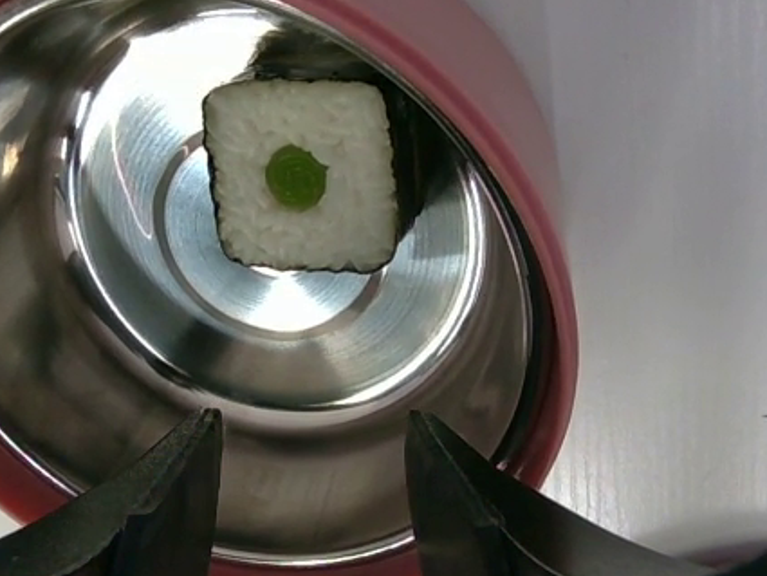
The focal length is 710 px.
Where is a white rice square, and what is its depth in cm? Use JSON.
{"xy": [334, 118], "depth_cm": 14.0}
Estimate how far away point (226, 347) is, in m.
0.203
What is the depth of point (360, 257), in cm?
15.3
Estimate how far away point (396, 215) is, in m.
0.147
